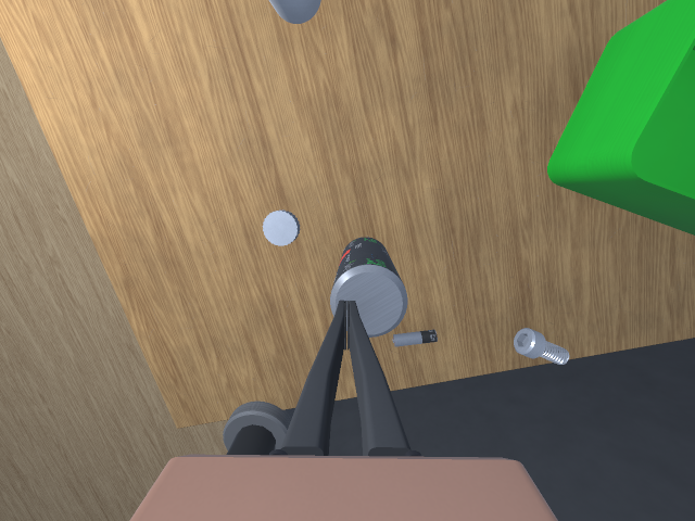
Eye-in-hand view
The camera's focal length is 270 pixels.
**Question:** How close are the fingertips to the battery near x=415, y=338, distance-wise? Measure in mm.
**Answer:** approximately 167 millimeters

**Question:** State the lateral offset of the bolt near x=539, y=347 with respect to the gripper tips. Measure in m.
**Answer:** right: 0.21 meters

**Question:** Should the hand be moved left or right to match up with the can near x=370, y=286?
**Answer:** right

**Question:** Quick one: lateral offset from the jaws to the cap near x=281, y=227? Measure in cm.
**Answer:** left: 7 centimeters

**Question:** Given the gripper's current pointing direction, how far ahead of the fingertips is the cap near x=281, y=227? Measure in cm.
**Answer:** approximately 13 centimeters

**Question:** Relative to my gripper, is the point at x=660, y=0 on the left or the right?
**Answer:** right

